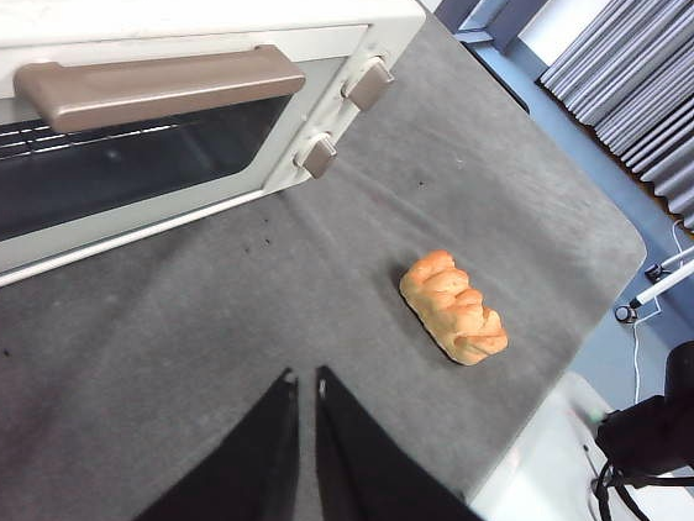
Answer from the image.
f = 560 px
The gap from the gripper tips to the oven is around 0.146 meters.
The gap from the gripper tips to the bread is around 0.382 meters.
